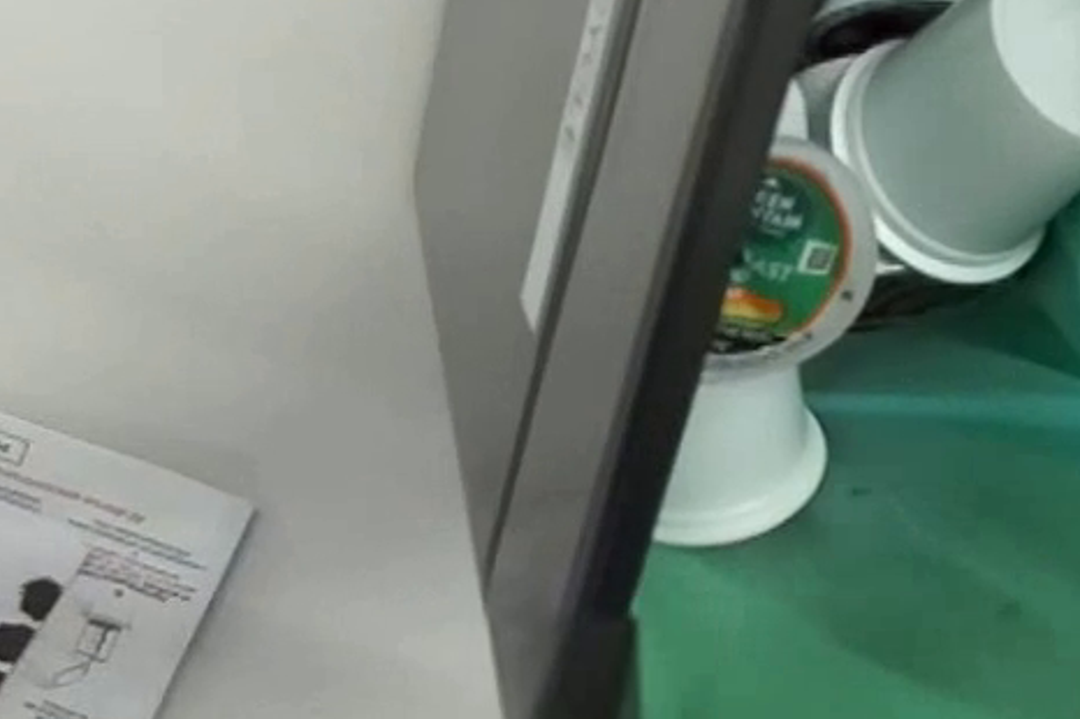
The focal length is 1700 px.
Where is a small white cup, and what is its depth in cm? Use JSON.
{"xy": [988, 112], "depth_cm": 28.8}
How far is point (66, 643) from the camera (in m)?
0.445
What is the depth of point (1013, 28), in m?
0.283
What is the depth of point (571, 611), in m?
0.220
